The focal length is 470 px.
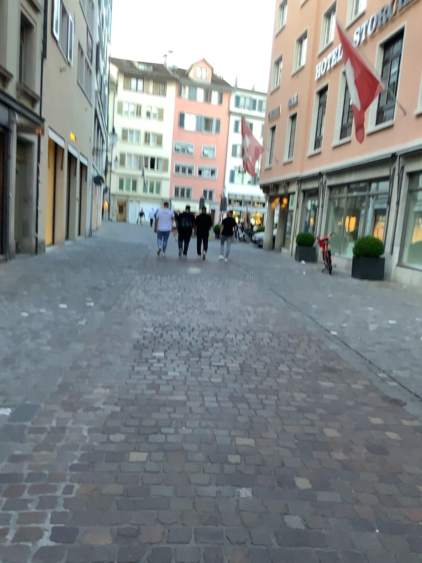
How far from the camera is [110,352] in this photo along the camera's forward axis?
4.24 metres

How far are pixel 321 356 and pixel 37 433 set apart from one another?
9.40 ft

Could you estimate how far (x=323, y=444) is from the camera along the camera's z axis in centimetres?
267

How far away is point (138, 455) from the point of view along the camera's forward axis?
242 centimetres

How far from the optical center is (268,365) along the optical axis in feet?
13.6

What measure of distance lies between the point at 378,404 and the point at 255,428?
3.62ft

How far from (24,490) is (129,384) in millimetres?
1415

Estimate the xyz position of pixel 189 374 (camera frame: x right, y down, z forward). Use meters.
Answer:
(-0.17, 0.79, 3.76)

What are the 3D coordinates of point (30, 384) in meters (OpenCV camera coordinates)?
(-1.29, 0.79, 3.37)

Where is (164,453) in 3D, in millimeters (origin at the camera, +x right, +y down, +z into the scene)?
(-238, 933, 2455)

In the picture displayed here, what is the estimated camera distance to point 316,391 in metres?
3.58

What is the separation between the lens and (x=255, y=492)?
214 cm

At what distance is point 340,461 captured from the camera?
97.4 inches

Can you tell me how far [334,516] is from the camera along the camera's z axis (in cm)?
201

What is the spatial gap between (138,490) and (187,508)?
249mm

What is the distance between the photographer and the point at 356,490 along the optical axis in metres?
2.22
